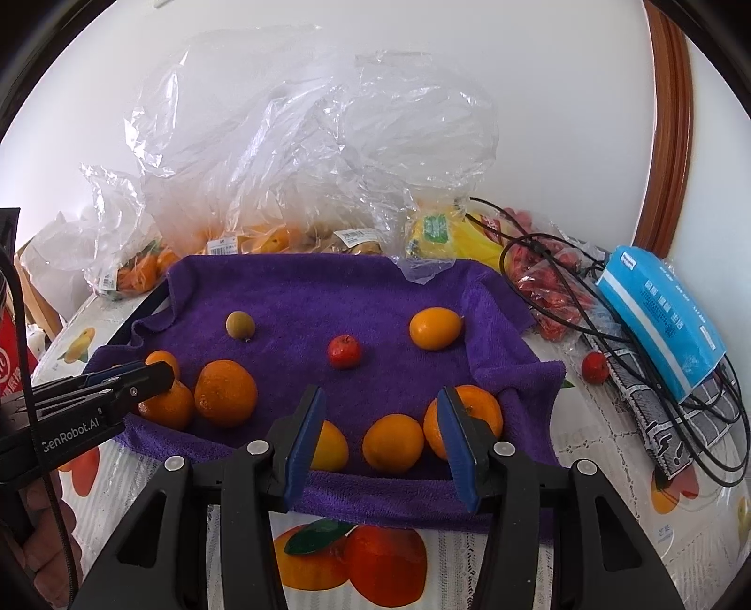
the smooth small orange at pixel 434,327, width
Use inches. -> Roughly 1.5 in.
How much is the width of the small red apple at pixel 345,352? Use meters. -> Around 0.024 m across.
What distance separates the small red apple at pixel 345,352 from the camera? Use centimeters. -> Estimated at 20.0 cm.
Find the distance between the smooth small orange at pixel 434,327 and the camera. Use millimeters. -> The smooth small orange at pixel 434,327 sits about 208 mm away.
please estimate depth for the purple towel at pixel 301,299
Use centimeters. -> About 27.1 cm.
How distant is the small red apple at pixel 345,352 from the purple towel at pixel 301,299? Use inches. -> It's about 3.9 in.
